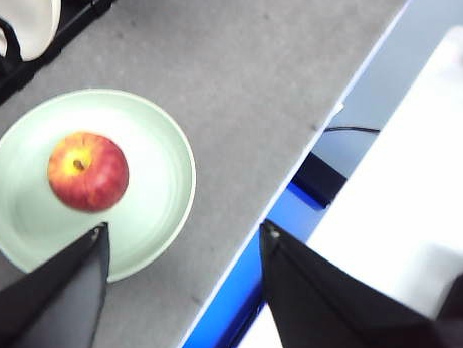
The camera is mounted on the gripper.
Could you tell me the width of the apple in cm? -> About 7.1 centimeters across.
Tell me the distance between the camera and the plate at x=31, y=226. Use cm. -> About 43.5 centimeters from the camera.
Tell me the distance from the viewpoint to the apple. Use cm. -> It's roughly 39.2 centimeters from the lens.
Say how far the apple at x=87, y=164 is from the plate at x=31, y=226. Use cm. -> They're about 9.8 centimeters apart.
